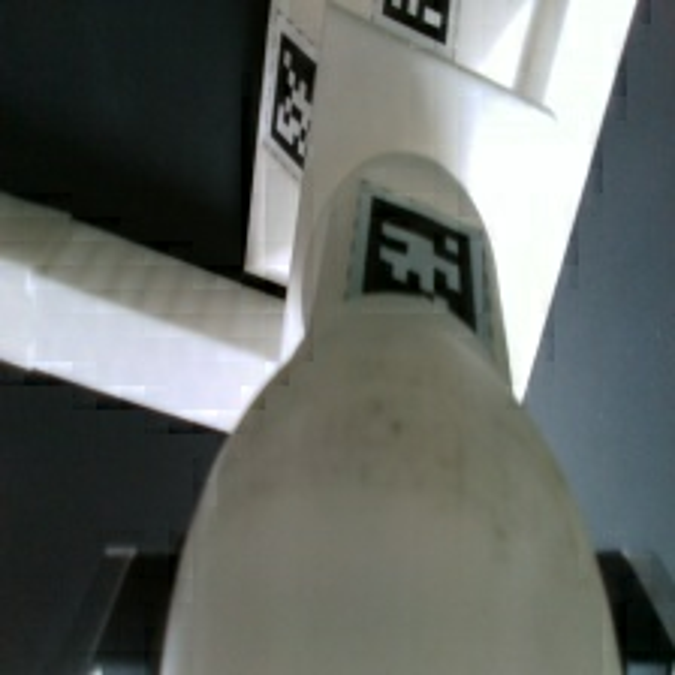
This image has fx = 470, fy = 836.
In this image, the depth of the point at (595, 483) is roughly 22 centimeters.
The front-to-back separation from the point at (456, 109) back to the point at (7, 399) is 8 centimeters.
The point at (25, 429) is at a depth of 20 centimeters.
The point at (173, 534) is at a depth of 21 centimeters.
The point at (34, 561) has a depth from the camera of 21 centimeters.
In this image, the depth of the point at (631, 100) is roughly 18 centimeters.
